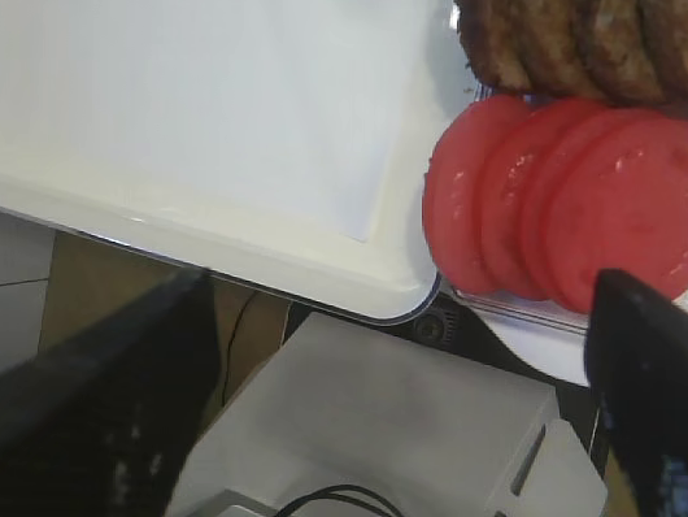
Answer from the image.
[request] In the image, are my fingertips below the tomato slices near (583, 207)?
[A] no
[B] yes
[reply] B
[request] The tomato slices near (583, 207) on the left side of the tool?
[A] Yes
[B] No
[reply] B
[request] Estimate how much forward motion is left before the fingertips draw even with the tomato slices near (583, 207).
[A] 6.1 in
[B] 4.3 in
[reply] B
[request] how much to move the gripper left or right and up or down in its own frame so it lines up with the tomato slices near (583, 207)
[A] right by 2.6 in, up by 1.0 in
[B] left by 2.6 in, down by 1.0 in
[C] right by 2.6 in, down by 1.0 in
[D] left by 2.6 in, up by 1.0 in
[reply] C
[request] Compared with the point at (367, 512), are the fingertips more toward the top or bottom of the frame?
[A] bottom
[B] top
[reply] B
